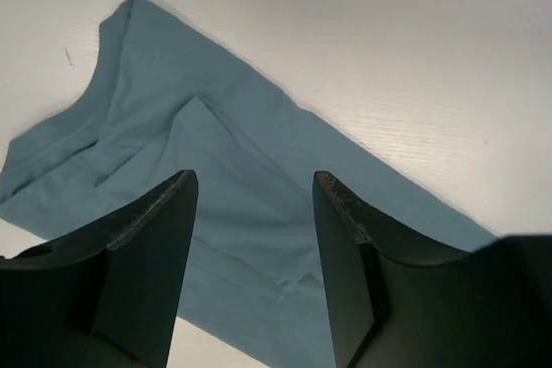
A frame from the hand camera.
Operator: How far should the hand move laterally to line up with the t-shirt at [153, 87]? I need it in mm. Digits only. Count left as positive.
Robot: +102
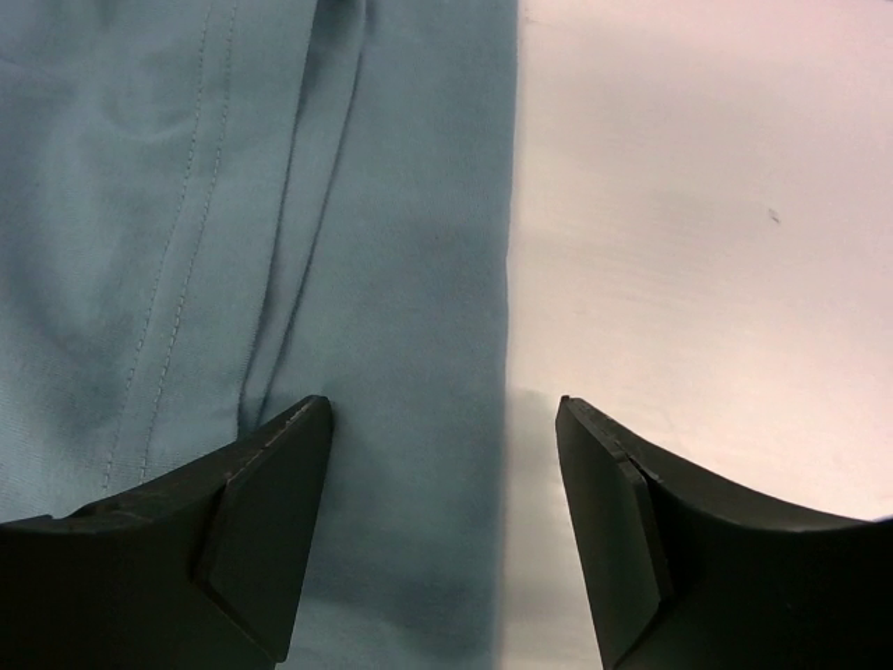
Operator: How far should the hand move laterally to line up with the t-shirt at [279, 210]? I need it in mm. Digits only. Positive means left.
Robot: +46
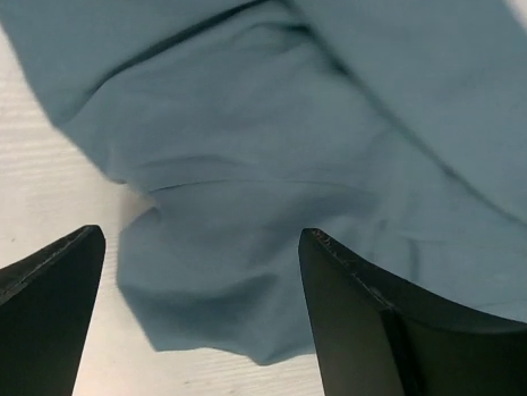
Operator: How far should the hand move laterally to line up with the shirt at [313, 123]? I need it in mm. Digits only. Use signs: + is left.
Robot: -65
